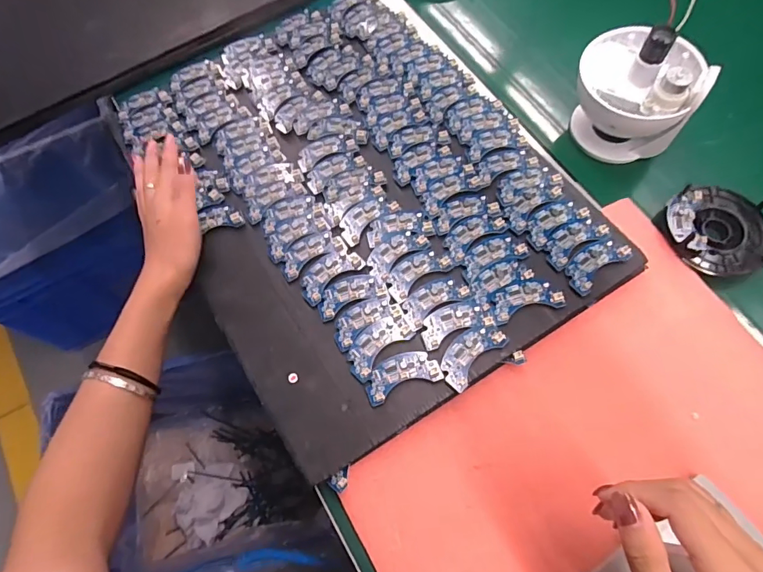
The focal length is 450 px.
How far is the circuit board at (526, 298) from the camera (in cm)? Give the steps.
Opposite edges: (493, 314), (563, 292)
Actual size ≈ 6.5 cm
Size in the image = √((563 - 493)² + (314 - 292)²) = 73 px
Depth = focal length × actual size / size in the image = 450 × 6.5 / 73 = 40.1 cm
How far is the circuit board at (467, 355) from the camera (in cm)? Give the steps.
Opposite edges: (496, 327), (445, 381)
Actual size ≈ 6.4 cm
Size in the image = √((496 - 445)² + (381 - 327)²) = 74 px
Depth = focal length × actual size / size in the image = 450 × 6.4 / 74 = 38.9 cm
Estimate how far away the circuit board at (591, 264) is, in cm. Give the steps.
Opposite edges: (574, 290), (628, 245)
Actual size ≈ 6.5 cm
Size in the image = √((628 - 574)² + (290 - 245)²) = 70 px
Depth = focal length × actual size / size in the image = 450 × 6.5 / 70 = 41.8 cm
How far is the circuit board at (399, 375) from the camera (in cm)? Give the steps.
Opposite edges: (365, 389), (437, 360)
Actual size ≈ 6.6 cm
Size in the image = √((437 - 365)² + (389 - 360)²) = 78 px
Depth = focal length × actual size / size in the image = 450 × 6.6 / 78 = 38.1 cm
